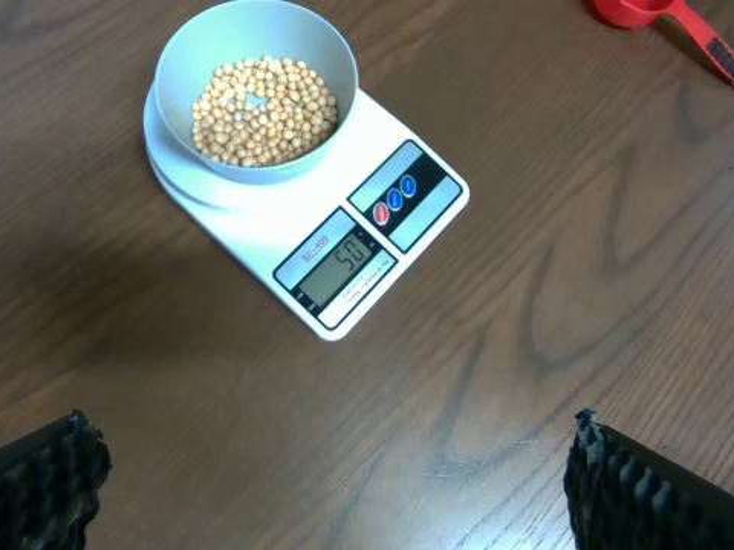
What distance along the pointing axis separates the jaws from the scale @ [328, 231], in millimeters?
246 mm.
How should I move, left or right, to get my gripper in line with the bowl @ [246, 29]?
Left.
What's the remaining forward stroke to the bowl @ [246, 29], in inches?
11.5 in.
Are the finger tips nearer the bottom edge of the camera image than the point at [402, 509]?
No.
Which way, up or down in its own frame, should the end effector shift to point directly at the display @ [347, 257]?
Down.
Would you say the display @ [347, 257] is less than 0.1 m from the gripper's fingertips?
No.
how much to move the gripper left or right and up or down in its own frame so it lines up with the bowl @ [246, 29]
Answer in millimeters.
Left by 61 mm, then up by 74 mm.
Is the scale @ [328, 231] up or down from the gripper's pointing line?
Down.
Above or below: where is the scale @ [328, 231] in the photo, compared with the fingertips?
Above.
